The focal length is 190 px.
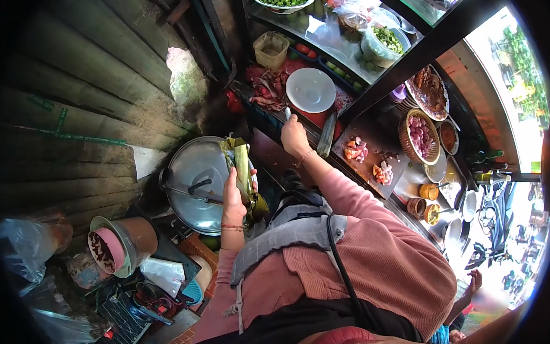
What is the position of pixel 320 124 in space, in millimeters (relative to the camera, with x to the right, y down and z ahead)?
(145, -150, 564)

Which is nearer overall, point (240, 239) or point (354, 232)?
point (354, 232)

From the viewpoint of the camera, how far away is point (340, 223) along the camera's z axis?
0.251m

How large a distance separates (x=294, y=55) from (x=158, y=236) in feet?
2.780

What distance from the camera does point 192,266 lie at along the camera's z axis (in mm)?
594

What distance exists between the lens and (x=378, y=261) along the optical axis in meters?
0.172

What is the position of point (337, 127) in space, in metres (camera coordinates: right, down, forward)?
(0.204, -0.145, 0.569)

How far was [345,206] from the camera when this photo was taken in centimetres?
36.5

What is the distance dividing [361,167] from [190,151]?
23.34 inches

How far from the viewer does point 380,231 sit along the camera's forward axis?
210 millimetres

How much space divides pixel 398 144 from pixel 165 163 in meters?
0.886

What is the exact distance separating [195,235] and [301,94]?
0.978 metres

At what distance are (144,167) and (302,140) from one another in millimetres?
561

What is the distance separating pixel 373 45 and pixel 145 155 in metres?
0.744

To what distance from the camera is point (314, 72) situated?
0.524 meters

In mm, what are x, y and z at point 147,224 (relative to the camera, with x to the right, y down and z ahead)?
(-482, 198, 558)

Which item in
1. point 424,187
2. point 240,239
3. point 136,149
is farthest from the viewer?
point 424,187

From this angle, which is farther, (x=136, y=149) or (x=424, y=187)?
(x=424, y=187)

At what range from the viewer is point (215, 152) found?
628 mm

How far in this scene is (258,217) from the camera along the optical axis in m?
0.472

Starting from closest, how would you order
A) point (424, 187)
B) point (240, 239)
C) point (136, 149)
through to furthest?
1. point (240, 239)
2. point (136, 149)
3. point (424, 187)

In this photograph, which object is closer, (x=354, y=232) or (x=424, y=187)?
(x=354, y=232)

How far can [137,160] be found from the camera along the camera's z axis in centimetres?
49.4
